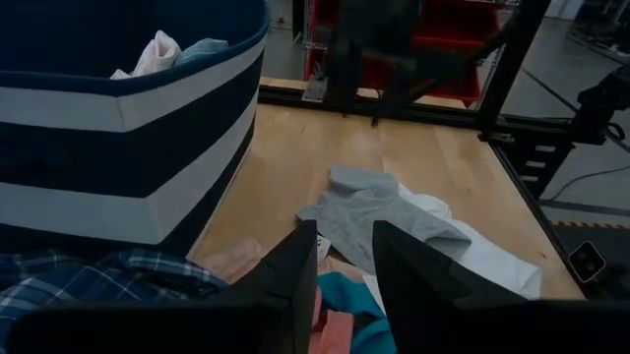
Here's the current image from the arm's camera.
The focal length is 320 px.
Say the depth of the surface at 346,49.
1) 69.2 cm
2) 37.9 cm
2)
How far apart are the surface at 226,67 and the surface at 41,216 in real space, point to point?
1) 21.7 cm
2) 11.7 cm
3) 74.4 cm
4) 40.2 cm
1)
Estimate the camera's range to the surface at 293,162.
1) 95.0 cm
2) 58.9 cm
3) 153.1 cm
2)
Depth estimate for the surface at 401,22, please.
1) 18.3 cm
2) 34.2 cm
2)
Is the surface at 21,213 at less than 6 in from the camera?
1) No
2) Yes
1)
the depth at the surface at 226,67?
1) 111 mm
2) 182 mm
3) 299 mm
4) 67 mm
3)
